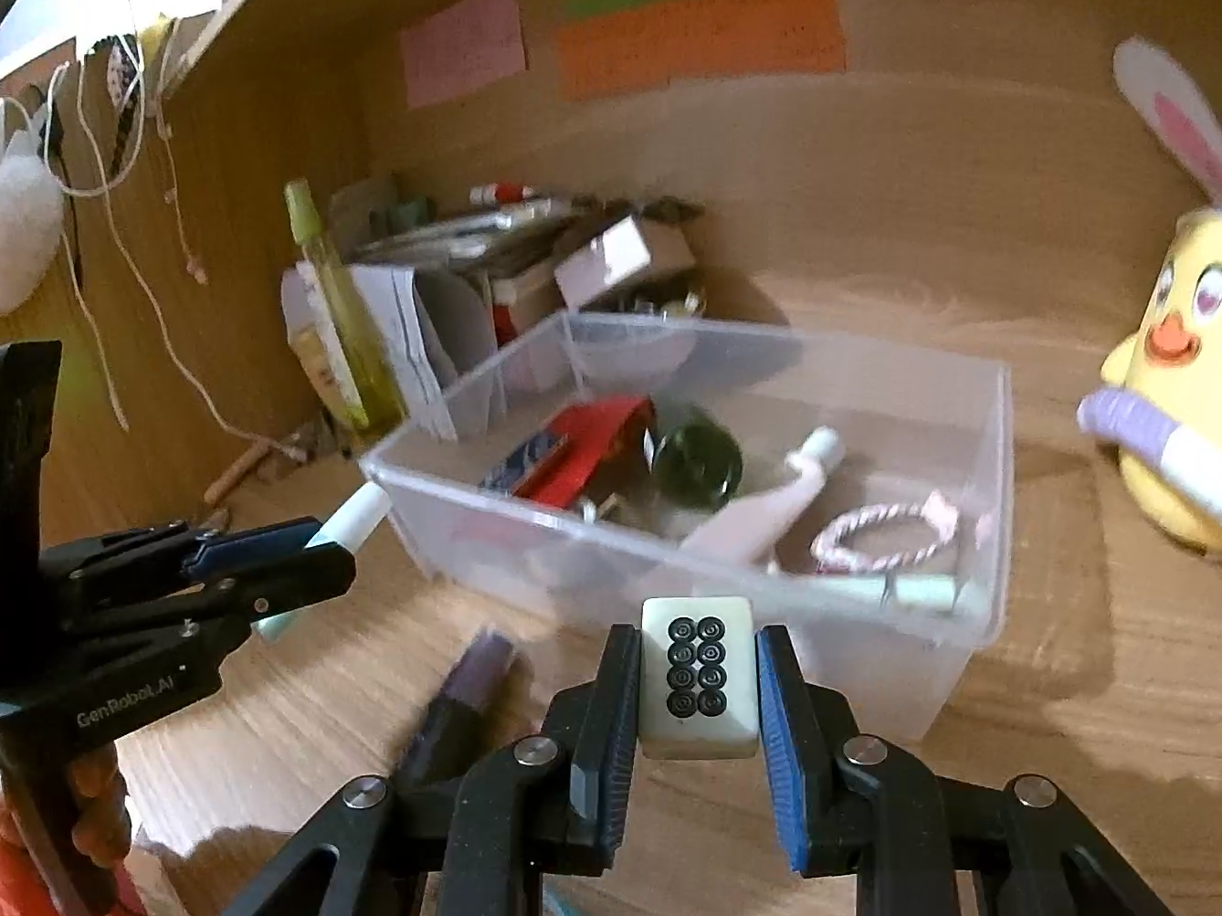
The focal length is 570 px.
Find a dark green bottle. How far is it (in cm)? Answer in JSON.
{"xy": [699, 457], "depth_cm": 24.7}
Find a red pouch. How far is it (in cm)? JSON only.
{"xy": [584, 438], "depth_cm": 29.3}
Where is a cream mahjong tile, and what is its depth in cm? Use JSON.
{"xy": [699, 676], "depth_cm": 11.2}
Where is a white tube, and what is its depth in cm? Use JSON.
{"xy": [776, 502], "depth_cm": 25.5}
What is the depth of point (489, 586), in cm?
25.3
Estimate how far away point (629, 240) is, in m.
0.327
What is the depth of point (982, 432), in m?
0.254
